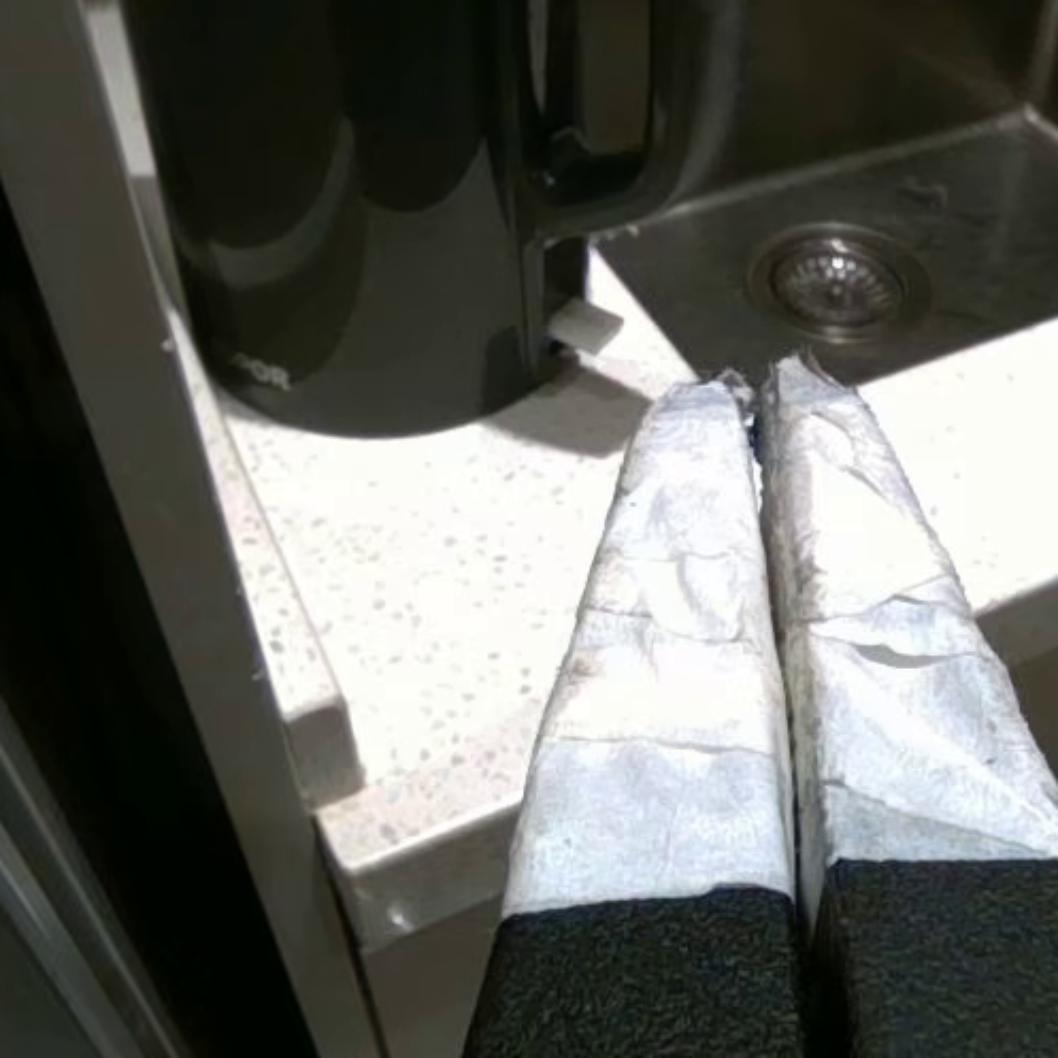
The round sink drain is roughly 11 centimeters across.
